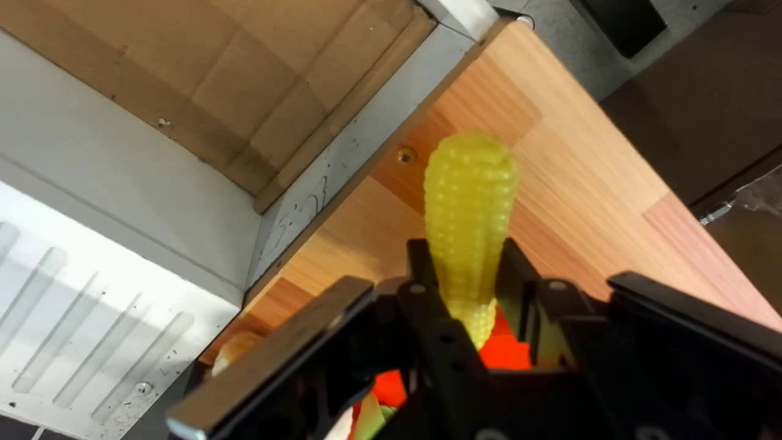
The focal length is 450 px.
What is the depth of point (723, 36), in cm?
67.4
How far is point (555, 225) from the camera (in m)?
0.19
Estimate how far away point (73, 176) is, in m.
0.19
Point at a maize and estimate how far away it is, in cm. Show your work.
Location: (470, 201)
Opposite edges: (425, 230), (503, 244)
Size in the image = √((503 - 425)² + (244 - 230)²) = 79 px
Physical size ≈ 2.7 cm
Distance from the camera = focal length · physical size / size in the image = 450 · 2.7 / 79 = 15.4 cm
